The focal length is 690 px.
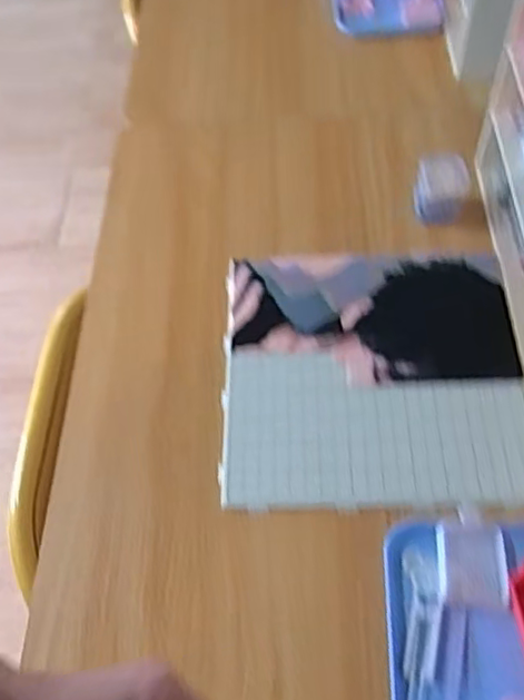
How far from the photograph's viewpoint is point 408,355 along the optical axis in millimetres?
654

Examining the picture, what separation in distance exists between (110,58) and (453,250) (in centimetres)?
170.1

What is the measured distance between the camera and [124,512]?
60.3 cm

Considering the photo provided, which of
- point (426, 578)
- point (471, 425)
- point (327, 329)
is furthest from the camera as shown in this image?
point (327, 329)

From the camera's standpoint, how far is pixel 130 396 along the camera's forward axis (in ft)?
2.25

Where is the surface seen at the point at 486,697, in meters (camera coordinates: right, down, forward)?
(0.162, 0.250, 0.489)

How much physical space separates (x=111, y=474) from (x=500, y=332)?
0.39 metres

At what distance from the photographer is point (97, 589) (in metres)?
0.55

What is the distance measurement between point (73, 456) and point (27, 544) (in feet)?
0.30

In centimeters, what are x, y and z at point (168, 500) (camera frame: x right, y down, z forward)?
(-8.3, 13.4, 60.9)

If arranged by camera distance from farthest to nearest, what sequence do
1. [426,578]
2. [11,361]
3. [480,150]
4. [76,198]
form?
[76,198] → [11,361] → [480,150] → [426,578]

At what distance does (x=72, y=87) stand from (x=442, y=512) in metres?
1.91

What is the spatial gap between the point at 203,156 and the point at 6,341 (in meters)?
1.03

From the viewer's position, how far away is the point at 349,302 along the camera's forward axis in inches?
27.27

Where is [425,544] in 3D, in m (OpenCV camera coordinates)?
(0.131, 0.156, 0.546)

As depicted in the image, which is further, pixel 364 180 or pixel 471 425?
pixel 364 180

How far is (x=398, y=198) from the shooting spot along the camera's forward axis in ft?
2.57

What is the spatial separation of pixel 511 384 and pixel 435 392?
0.07 m

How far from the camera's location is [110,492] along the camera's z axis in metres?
0.62

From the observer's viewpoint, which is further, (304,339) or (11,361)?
(11,361)

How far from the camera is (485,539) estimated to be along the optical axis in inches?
21.61

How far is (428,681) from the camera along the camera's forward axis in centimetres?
49.6

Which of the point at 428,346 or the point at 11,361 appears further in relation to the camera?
the point at 11,361
